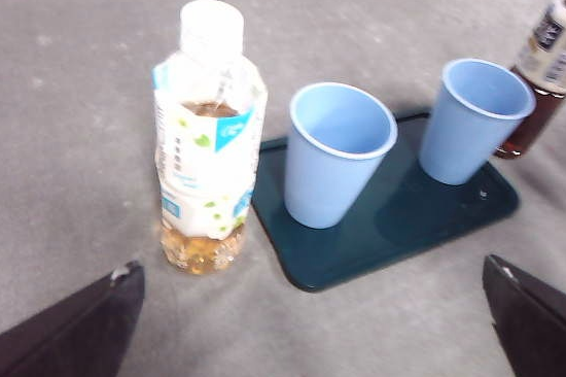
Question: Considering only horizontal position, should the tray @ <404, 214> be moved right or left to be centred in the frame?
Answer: left

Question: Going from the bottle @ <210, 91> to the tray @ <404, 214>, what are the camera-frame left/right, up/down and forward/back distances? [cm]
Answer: right: 14.3, down: 9.0, forward: 18.6

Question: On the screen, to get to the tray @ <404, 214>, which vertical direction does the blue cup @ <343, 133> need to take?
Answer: down

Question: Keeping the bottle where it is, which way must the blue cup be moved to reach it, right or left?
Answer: left

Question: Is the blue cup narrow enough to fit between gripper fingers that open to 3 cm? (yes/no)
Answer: no

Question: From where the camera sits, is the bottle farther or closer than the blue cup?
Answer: closer

